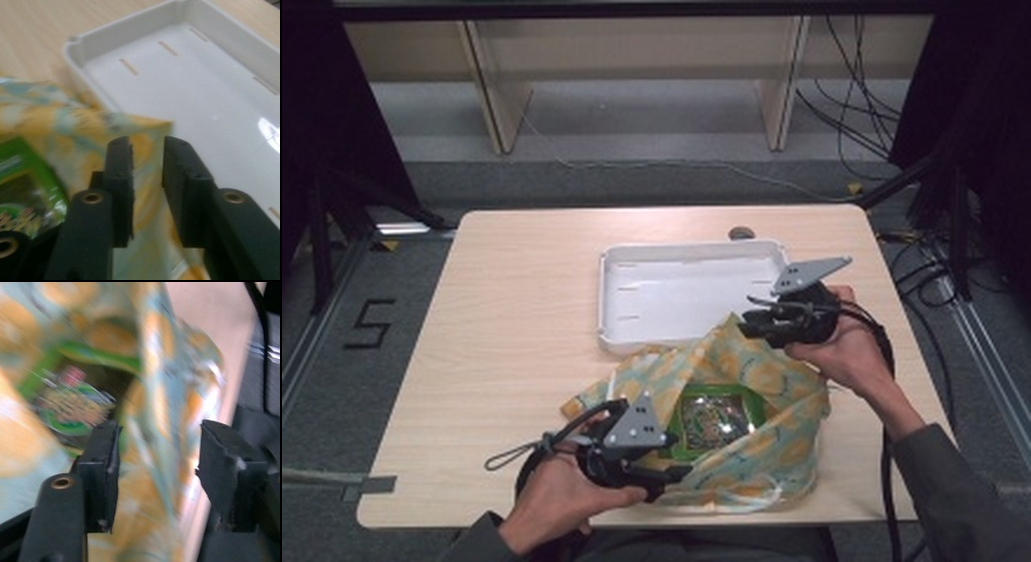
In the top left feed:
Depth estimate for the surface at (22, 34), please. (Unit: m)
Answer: about 0.343 metres
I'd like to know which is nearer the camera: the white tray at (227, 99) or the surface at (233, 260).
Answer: the surface at (233, 260)
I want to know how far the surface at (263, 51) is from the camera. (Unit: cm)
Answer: about 30.9 centimetres
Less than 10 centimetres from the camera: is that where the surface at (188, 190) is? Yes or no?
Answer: yes
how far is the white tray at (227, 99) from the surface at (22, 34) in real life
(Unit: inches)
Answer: about 11.3 inches
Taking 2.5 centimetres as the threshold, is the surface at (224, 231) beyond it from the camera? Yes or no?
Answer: yes
